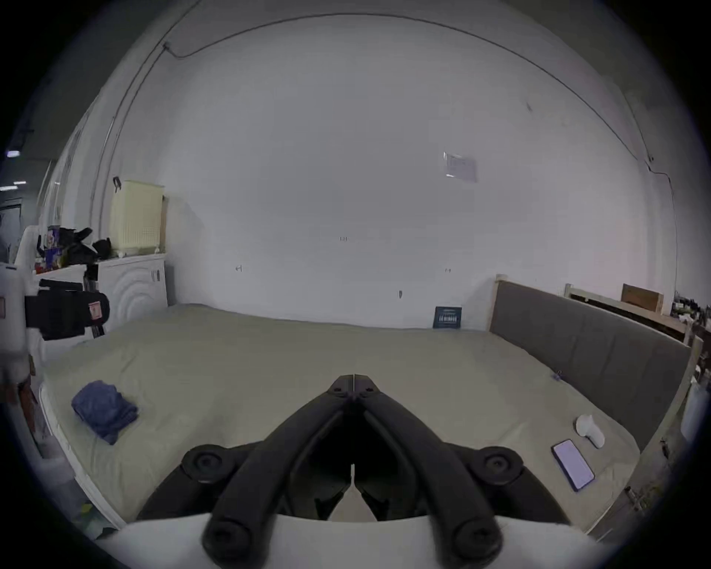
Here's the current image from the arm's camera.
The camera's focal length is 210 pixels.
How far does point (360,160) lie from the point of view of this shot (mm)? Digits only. 1054
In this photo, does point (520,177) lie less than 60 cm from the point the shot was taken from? no
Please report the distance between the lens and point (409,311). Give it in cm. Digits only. 117.3
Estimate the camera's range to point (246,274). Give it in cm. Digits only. 116.9
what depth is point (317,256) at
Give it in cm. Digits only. 114.2
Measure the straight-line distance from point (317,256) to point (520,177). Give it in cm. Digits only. 143.2
